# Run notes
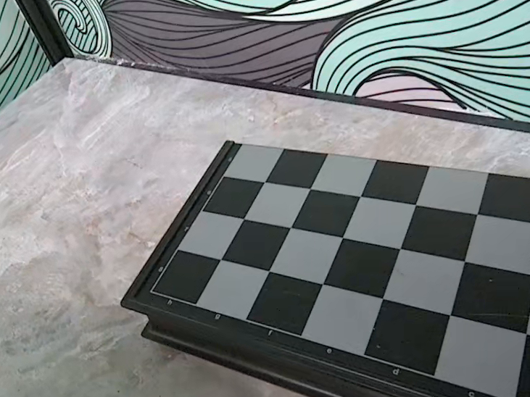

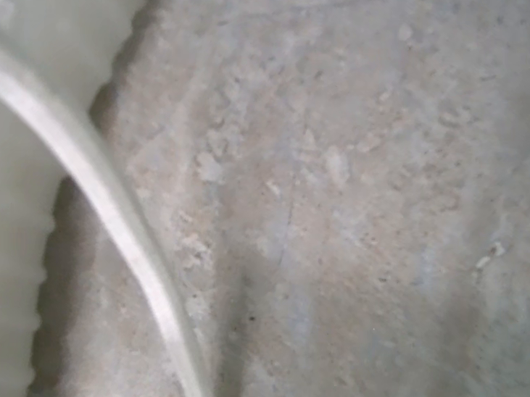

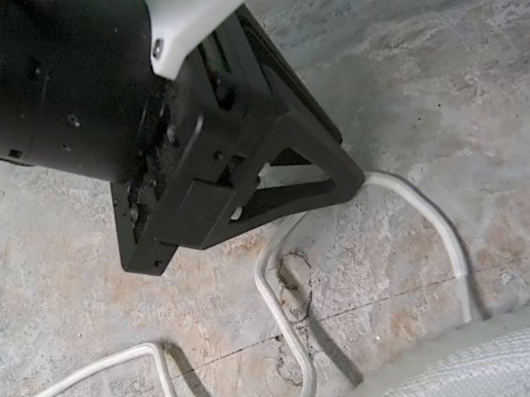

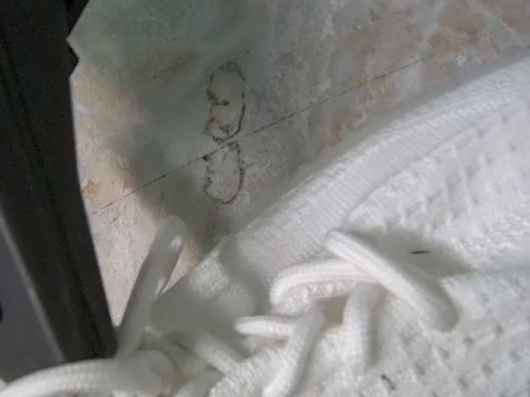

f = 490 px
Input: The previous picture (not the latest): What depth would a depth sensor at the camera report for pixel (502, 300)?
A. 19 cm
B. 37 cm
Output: A
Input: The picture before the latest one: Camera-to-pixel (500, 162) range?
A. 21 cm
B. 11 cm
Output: A
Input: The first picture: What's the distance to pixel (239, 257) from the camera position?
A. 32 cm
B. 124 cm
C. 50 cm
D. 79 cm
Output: A
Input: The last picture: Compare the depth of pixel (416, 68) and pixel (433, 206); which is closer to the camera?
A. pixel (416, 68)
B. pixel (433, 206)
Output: B
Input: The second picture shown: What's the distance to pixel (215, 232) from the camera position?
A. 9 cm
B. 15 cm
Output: A
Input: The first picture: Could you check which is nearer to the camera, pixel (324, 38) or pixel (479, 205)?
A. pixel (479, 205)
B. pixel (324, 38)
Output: A
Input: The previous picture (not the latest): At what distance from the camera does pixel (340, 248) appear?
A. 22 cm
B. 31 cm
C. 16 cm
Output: A
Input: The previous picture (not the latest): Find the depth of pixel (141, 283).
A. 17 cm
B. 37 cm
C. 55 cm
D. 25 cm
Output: D
